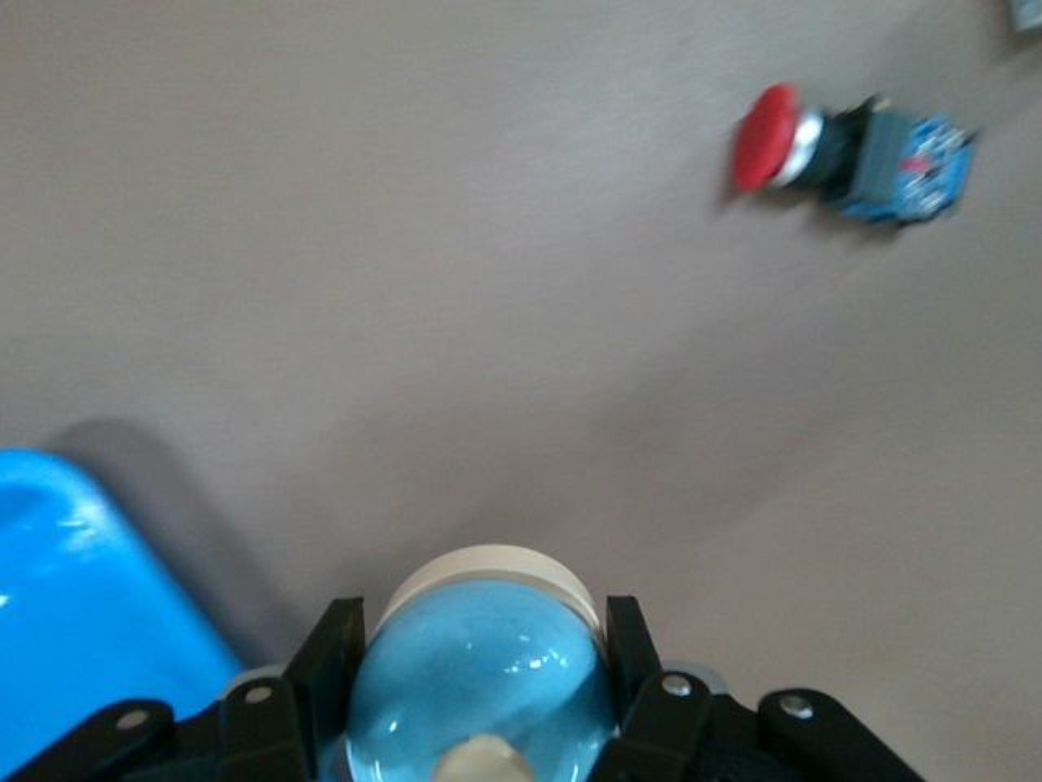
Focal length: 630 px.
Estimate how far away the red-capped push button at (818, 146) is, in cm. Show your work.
Actual size ≈ 8.5 cm
Edge pixels: (738, 129), (966, 179)
Apparent size = sqrt((966 - 738)^2 + (179 - 129)^2) = 233 px
Distance from the camera = focal length * actual size / apparent size = 630 * 8.5 / 233 = 23.0 cm
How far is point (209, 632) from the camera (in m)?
0.254
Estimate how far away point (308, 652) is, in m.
0.128
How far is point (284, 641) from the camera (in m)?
0.283
